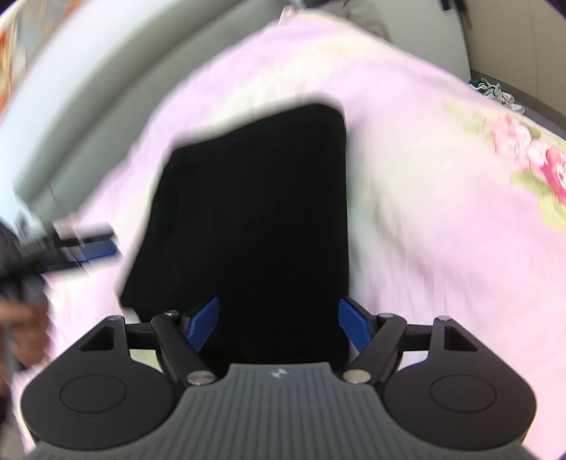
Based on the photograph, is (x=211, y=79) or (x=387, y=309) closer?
(x=387, y=309)

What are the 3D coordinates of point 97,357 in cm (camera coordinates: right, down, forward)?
(-5.3, 3.3, 5.6)

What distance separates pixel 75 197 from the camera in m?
1.085

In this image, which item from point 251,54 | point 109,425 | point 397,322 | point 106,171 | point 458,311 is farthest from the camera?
point 106,171

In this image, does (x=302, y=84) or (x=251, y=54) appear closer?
(x=302, y=84)

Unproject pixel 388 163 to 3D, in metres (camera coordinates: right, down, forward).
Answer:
(0.106, -0.079, 0.250)

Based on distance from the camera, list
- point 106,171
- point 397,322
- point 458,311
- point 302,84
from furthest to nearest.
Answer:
point 106,171, point 302,84, point 458,311, point 397,322

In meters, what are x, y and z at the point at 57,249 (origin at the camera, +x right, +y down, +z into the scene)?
(-0.247, 0.009, 0.208)

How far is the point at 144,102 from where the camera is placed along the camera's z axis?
0.931 m

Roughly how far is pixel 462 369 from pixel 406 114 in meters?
0.301

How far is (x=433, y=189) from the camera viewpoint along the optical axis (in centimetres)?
21.4

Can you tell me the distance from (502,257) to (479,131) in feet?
0.493

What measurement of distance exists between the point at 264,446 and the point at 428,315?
170mm

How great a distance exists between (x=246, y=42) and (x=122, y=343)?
3.362 ft

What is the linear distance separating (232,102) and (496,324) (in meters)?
0.674

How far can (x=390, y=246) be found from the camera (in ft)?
0.693

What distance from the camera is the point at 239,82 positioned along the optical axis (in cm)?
64.3

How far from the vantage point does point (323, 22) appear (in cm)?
66.1

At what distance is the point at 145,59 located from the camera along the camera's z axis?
2.766ft

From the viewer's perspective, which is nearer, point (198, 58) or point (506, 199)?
point (506, 199)

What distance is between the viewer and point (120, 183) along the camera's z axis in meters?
0.822

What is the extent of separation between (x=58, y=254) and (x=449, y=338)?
33.1cm

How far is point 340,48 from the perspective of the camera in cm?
49.5
